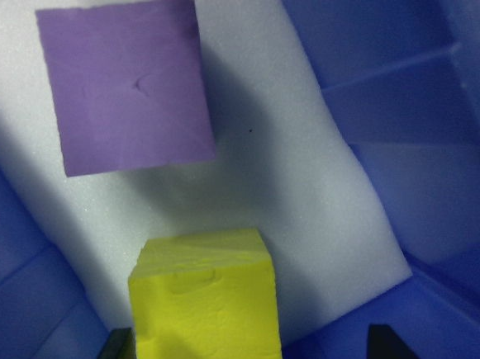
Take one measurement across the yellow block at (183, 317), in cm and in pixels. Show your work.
Physical size ≈ 5.9 cm
Endpoints: (133, 322), (277, 309)
Size in the image = √((277 - 133)² + (322 - 309)²) = 145 px
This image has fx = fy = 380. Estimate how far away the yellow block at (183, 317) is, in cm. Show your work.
Distance = focal length · physical size / size in the image = 380 · 5.9 / 145 = 15.5 cm
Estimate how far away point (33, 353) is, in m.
0.158
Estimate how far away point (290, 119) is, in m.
0.203
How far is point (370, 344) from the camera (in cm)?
13.8
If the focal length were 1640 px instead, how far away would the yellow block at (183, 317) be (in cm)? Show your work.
Distance = focal length · physical size / size in the image = 1640 · 5.9 / 145 = 66.7 cm
